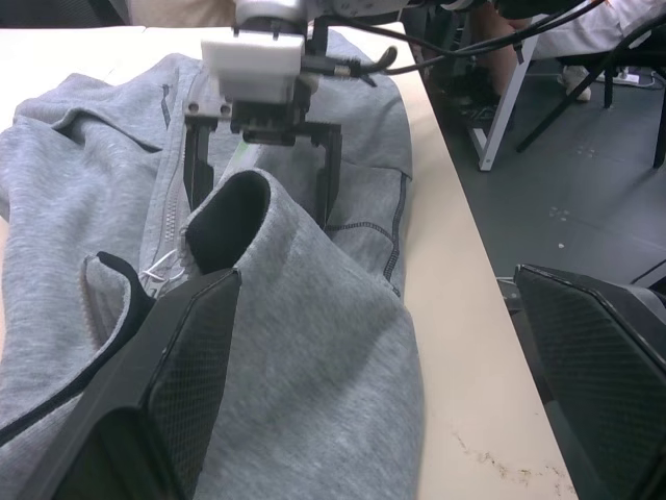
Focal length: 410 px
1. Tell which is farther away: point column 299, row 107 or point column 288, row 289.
Point column 299, row 107.
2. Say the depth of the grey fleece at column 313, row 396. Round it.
About 0.17 meters.
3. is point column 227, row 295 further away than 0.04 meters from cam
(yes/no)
Yes.
